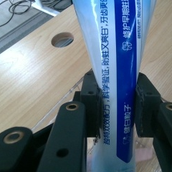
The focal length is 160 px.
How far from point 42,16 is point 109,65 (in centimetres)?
162.7

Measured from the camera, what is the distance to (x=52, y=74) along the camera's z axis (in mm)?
282

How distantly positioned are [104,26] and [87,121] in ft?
0.170

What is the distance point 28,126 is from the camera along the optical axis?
23.4 cm

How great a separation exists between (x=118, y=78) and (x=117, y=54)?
0.013m

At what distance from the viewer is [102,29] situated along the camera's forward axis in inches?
3.23

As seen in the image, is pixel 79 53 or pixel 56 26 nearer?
pixel 79 53

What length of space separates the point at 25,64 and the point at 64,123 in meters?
0.271

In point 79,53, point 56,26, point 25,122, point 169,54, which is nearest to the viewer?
point 25,122

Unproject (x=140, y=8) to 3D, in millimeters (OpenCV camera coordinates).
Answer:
(30, -42, 81)

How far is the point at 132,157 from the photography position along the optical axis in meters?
0.094

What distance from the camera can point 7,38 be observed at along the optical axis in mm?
1408

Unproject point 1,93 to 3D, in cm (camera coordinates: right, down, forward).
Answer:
(-14.3, 1.3, 28.0)

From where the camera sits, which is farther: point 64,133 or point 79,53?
point 79,53

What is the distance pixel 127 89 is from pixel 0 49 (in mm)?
1476

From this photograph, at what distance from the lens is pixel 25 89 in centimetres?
27.5

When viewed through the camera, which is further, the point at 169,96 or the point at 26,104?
the point at 26,104

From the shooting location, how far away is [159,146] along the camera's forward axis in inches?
2.73

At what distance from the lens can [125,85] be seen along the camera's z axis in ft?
0.283

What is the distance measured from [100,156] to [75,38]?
0.276 meters

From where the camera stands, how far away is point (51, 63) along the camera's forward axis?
29.9cm

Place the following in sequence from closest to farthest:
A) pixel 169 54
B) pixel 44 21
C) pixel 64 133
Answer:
pixel 64 133 → pixel 169 54 → pixel 44 21

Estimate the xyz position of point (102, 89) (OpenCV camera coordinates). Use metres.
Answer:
(0.009, 0.002, 0.089)
